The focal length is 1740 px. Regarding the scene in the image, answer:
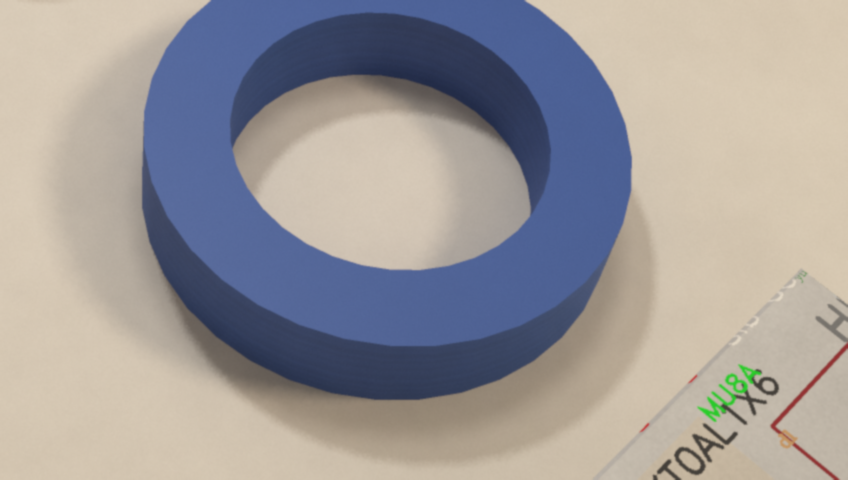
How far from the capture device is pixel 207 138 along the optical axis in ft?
1.308

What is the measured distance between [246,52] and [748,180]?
13.3 cm

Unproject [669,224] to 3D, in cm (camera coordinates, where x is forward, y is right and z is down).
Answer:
(43.6, 6.2, -0.4)

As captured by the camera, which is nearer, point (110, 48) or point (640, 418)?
point (640, 418)

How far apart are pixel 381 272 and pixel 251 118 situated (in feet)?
0.230

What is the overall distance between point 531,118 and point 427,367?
7.6cm

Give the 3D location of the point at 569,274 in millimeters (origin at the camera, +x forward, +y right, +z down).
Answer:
(393, 33, 8)

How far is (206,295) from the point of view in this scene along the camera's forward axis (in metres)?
0.388

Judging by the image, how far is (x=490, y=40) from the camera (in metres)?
0.429

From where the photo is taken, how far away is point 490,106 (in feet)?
1.445

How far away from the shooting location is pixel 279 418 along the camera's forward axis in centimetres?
38.8

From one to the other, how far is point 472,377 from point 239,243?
6.1cm

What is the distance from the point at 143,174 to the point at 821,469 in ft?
0.632

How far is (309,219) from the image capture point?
1.377ft

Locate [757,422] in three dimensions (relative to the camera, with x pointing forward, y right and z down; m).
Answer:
(0.269, 0.052, 0.028)

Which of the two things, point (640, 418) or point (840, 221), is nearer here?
point (640, 418)

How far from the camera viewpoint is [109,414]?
1.253ft

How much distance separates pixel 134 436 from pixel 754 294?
0.509 ft

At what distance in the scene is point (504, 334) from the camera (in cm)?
38.3

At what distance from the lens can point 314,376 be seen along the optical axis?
39.0 cm

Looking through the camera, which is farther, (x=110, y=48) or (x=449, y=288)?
(x=110, y=48)
